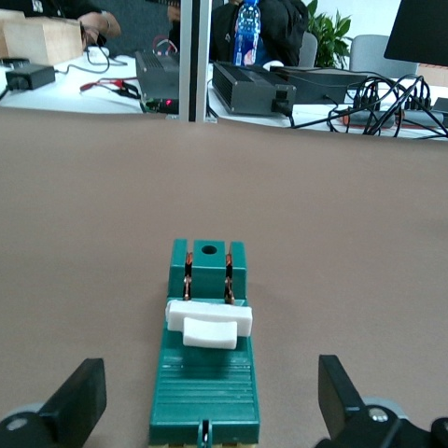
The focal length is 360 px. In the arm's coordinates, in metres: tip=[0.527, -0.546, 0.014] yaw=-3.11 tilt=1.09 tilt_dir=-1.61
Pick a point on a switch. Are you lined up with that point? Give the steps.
Switch: pixel (206, 383)
Going straight down, the gripper lands at: (213, 364)
Error right in the picture ≈ -0.002 m
Error up in the picture ≈ -0.014 m
Picture right, in the arm's axes = (cos(yaw), sin(yaw)) = (cos(-3.11), sin(-3.11)) = (-1.000, -0.032)
Picture up, in the arm's axes = (-sin(yaw), cos(yaw)) = (0.032, -1.000)
Move = error right × picture right + error up × picture up = -0.002 × (-1.000, -0.032) + (-0.014) × (0.032, -1.000) = (0.002, 0.014) m
New position = tip + move = (0.527, -0.546) + (0.002, 0.014) = (0.529, -0.532) m
Distance to move = √(0.002² + 0.014²) = 0.014 m
Lined up (within 0.02 m)? 0.014 < 0.02, so yes
